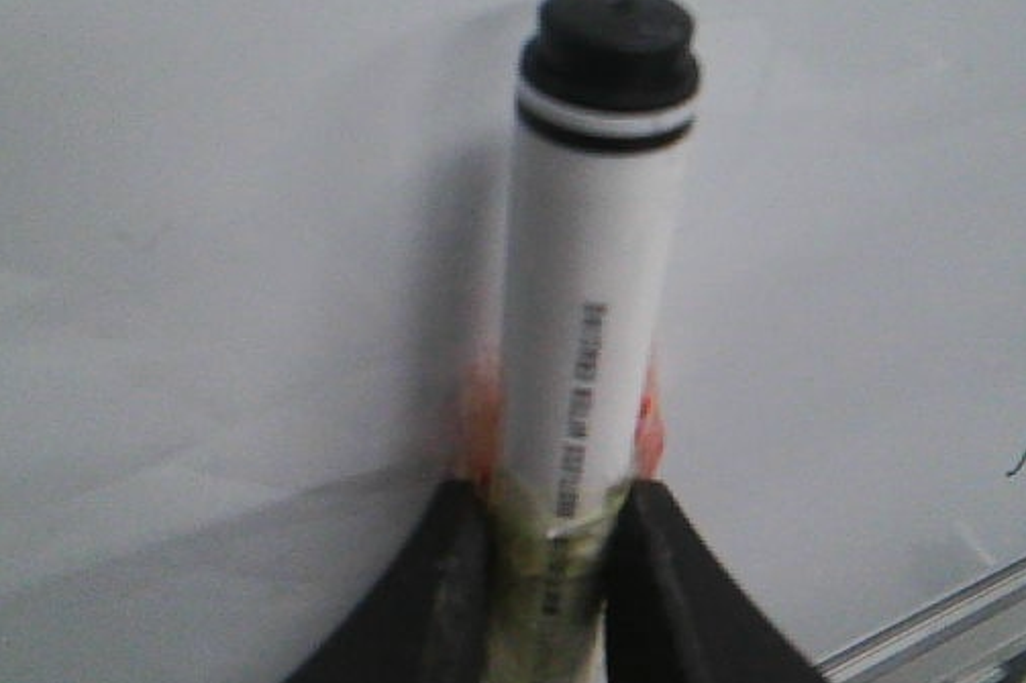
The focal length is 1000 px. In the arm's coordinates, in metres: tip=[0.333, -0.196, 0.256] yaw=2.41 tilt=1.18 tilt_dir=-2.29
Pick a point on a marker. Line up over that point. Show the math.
Marker: pixel (608, 70)
Where the gripper would land: (550, 551)
Gap right in the image ≈ 0.004 m
Gap up in the image ≈ 0.003 m
Image right, in the arm's axes = (cos(yaw), sin(yaw)) = (cos(2.41), sin(2.41)) = (-0.744, 0.668)
Image up, in the arm's axes = (-sin(yaw), cos(yaw)) = (-0.668, -0.744)
Move = gap right × image right + gap up × image up = 0.004 × (-0.744, 0.668) + 0.003 × (-0.668, -0.744) = (-0.005, 0.000) m
Target = tip + move = (0.333, -0.196) + (-0.005, 0.000) = (0.328, -0.196) m
Distance to move = √((-0.005)² + 0.000²) = 0.005 m
Lined up already (within 0.02 m)? 0.005 < 0.02, so yes
